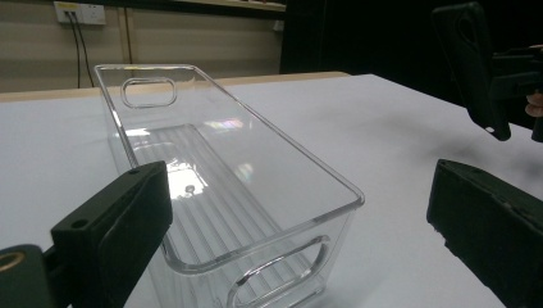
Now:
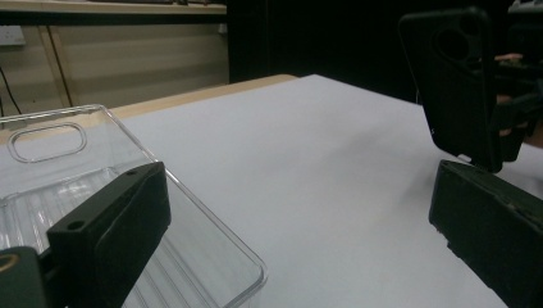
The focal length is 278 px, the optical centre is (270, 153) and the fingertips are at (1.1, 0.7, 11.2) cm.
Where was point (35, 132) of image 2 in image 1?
[140, 82]
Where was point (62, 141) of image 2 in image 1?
[158, 93]
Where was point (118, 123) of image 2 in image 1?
[212, 81]
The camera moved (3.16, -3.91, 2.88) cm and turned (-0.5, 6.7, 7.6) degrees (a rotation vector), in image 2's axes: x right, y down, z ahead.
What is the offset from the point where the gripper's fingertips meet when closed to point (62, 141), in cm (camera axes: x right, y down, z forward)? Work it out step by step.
Same point in image 1: (158, 93)
Lens distortion: small
Corrected for the turn = (158, 93) rotated by (0.5, -6.7, -7.6) degrees = (110, 105)
Disparity in x = 110 - 62 = 48 px
Pixels from centre = 110 - 270 = -160 px
Depth = (focal length * move right - pixels from centre * move ahead) / disparity = (278 * 3.16 - (-160) * 2.88) / 48 = (878.48 - (-460.8)) / 48 = 1339.28 / 48 = 27.9 cm
Right of the camera ~ -21.2 cm
Down from the camera ~ -1.2 cm
From the fingertips = (right, down, depth) - fingertips = (-21.2, -1.2, 27.9) - (1.1, 0.7, 11.2) = (-22.3, -1.9, 16.7) cm
Would the fingertips close on that exact spot? no
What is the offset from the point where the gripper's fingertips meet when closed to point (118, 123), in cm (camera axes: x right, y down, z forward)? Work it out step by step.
Same point in image 1: (212, 81)
Lens distortion: small
Corrected for the turn = (212, 81) rotated by (0.5, -6.7, -7.6) degrees = (167, 87)
Disparity in x = 167 - 118 = 49 px
Pixels from centre = 167 - 270 = -103 px
Depth = (focal length * move right - pixels from centre * move ahead) / disparity = (278 * 3.16 - (-103) * 2.88) / 49 = (878.48 - (-296.64)) / 49 = 1175.12 / 49 = 24.0 cm
Right of the camera = (x - centre x) * depth / focal length = (118 - 270) * 24.0 / 278 = -13.1 cm
Down from the camera = (y - centre y) * depth / focal length = (123 - 153) * 24.0 / 278 = -2.6 cm
From the fingertips = (right, down, depth) - fingertips = (-13.1, -2.6, 24.0) - (1.1, 0.7, 11.2) = (-14.2, -3.3, 12.8) cm
Would the fingertips close on that exact spot? no
